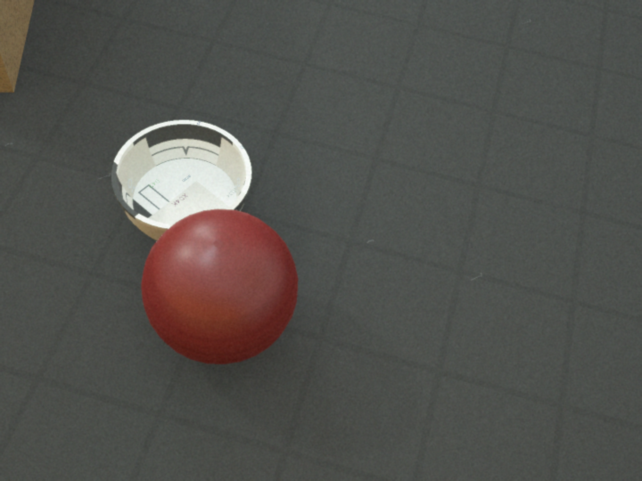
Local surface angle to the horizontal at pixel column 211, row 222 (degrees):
23
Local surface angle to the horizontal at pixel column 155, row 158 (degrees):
70
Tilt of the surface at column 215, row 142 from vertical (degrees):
11
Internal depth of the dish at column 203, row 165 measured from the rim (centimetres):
1.8
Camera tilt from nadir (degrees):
34
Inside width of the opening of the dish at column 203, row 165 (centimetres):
5.3
